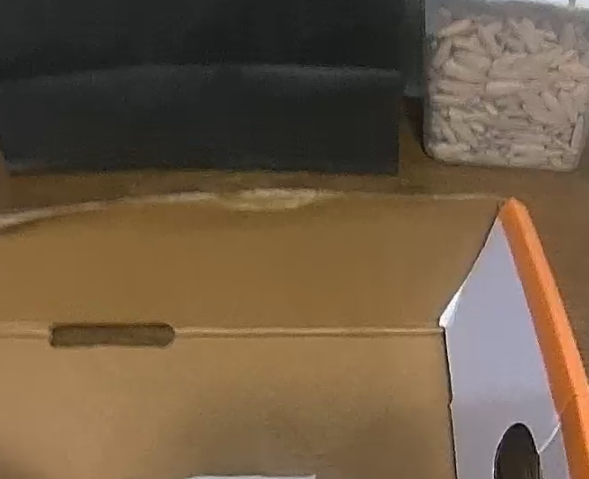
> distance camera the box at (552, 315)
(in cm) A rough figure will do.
Roughly 18 cm.
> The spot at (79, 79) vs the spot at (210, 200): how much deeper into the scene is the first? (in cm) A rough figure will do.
Depth difference is 13 cm.
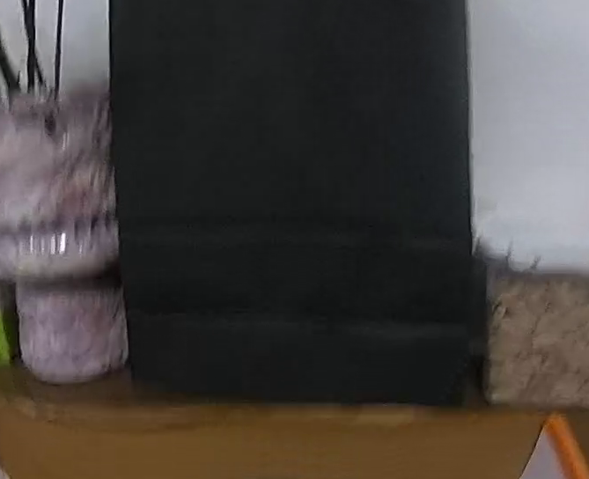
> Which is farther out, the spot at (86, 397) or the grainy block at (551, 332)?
It would be the spot at (86, 397).
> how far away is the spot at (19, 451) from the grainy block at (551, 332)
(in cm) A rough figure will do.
My estimate is 36 cm.
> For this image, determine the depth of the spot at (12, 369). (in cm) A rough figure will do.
The depth is 56 cm.
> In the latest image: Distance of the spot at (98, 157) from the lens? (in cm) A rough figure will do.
50 cm from the camera.
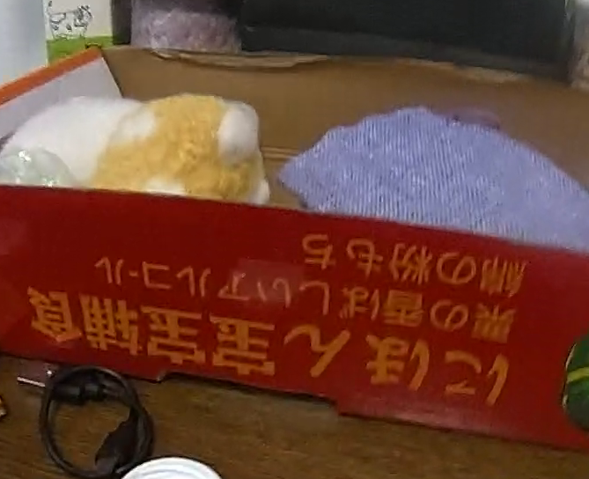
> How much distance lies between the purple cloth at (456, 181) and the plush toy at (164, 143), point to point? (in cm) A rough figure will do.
Close to 12 cm.
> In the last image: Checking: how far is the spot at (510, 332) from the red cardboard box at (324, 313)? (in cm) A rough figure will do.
Estimated: 5 cm.
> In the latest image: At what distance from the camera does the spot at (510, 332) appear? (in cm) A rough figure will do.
Estimated at 17 cm.
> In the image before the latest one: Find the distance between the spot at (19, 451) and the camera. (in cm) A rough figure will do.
The depth is 35 cm.
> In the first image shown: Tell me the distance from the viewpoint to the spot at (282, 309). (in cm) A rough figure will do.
It's roughly 27 cm from the lens.
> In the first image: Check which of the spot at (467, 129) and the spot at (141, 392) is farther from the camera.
The spot at (467, 129) is more distant.
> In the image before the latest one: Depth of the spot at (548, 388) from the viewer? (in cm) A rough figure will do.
It's about 44 cm away.
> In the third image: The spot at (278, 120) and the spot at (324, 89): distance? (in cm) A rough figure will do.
4 cm or so.
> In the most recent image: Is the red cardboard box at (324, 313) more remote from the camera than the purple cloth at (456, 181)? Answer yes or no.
No
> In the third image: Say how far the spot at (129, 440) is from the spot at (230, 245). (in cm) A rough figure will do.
~7 cm
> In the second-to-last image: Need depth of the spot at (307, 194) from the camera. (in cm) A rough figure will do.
Roughly 44 cm.
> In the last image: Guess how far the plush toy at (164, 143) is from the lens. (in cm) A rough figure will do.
Its depth is about 24 cm.
